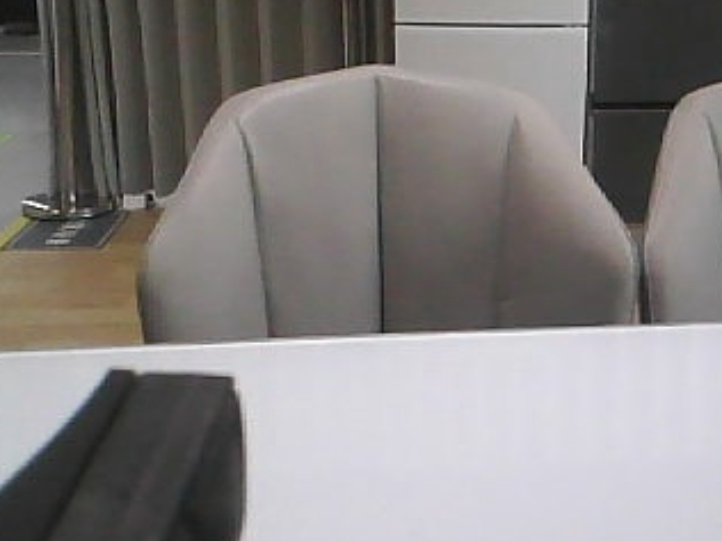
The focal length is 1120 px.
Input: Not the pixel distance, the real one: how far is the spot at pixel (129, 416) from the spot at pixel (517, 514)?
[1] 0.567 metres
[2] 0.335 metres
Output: [1] 0.567 metres
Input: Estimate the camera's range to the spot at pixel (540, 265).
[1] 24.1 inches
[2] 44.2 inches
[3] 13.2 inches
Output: [2] 44.2 inches
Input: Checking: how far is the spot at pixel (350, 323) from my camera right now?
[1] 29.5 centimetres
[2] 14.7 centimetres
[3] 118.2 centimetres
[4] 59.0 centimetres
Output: [3] 118.2 centimetres
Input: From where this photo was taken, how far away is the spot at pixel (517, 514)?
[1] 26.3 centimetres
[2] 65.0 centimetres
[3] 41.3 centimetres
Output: [2] 65.0 centimetres
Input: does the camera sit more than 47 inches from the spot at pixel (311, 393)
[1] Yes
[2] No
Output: [2] No
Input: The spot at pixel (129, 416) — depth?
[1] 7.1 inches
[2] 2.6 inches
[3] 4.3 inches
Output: [3] 4.3 inches
